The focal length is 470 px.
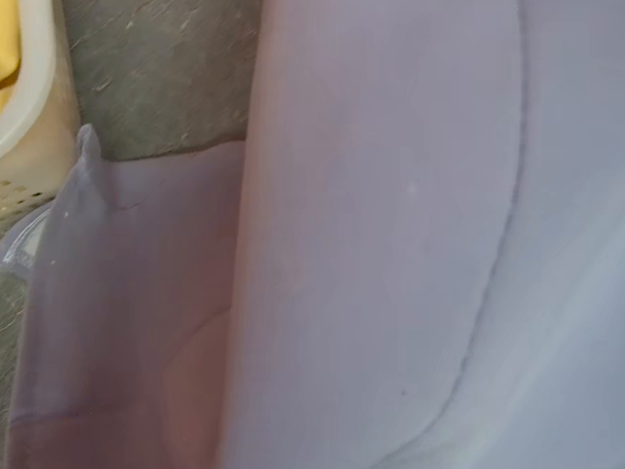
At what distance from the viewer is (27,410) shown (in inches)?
7.95

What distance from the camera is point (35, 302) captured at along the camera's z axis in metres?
0.216

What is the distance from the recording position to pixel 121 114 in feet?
0.893

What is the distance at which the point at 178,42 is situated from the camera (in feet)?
0.934

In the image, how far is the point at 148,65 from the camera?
0.281m

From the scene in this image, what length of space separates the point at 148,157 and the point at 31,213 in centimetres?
7.6

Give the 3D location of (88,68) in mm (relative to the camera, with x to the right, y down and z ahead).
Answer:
(-144, -101, 285)

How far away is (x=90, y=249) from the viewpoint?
9.05 inches

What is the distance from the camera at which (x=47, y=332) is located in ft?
0.695

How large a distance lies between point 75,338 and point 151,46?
175mm

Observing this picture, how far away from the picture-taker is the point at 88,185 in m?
0.238

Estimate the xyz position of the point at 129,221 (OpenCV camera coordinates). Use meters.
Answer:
(-0.099, -0.007, 0.241)

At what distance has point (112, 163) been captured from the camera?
0.259 m

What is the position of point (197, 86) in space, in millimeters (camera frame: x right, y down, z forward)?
(-68, -81, 273)
